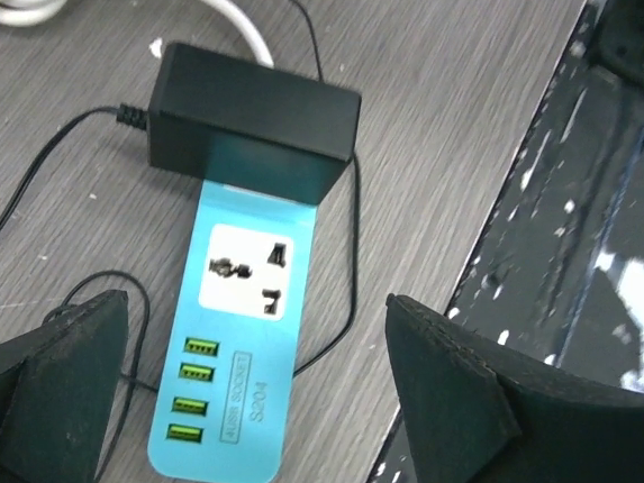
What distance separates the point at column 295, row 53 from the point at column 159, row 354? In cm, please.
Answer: 16.6 cm.
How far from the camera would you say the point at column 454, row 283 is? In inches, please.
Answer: 9.9 in.
